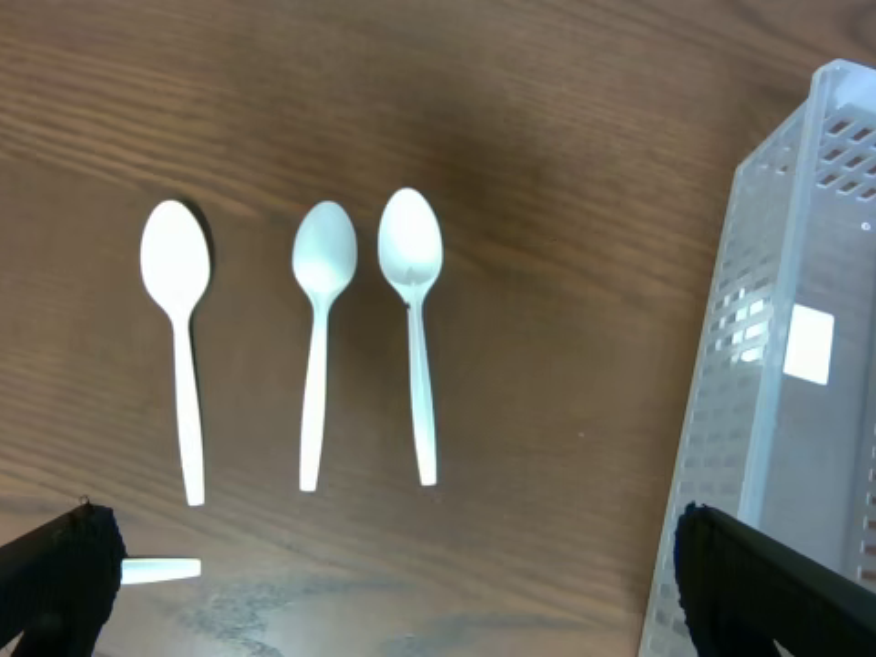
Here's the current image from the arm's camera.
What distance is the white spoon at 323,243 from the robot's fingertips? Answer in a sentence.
It measures 26.9 centimeters.
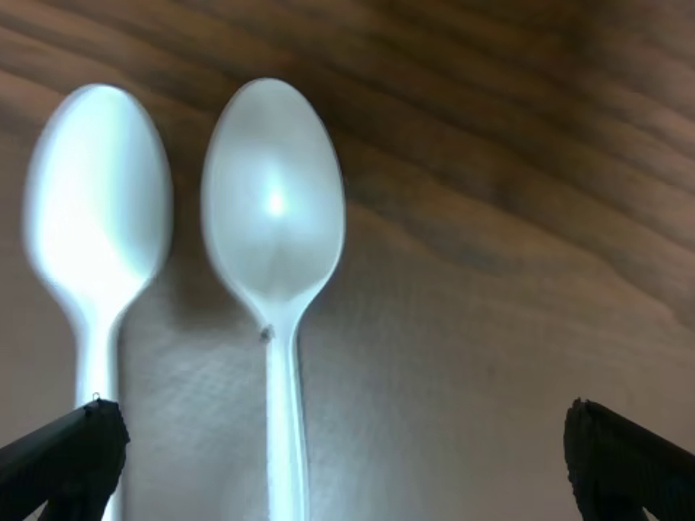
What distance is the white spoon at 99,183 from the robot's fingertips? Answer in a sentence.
It measures 9.0 centimeters.
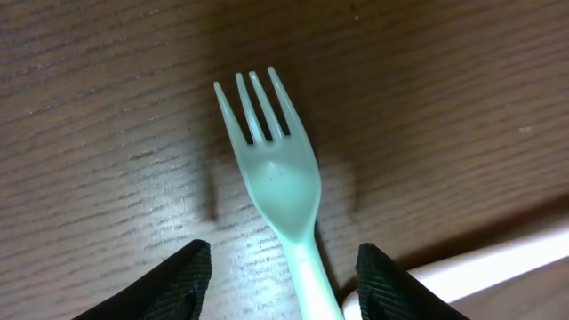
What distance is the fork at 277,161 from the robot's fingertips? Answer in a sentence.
It measures 3.4 centimeters.
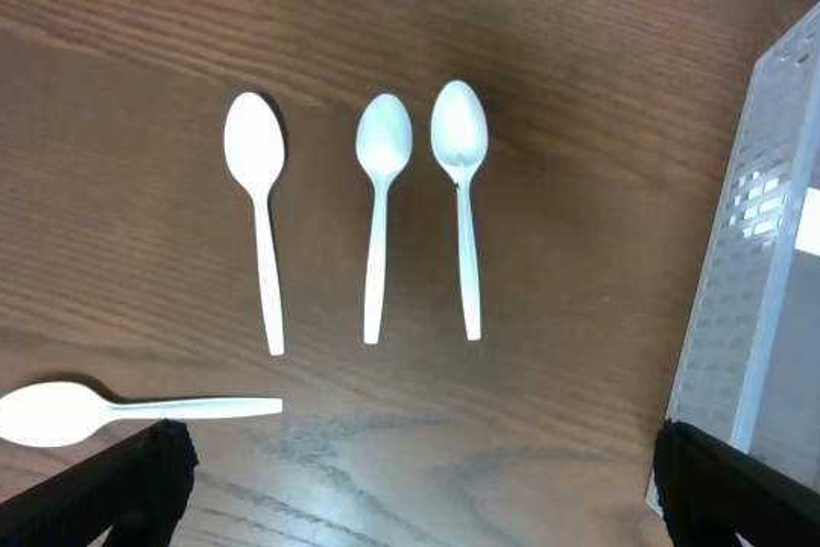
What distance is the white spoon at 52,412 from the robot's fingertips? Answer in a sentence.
It measures 30.7 centimeters.
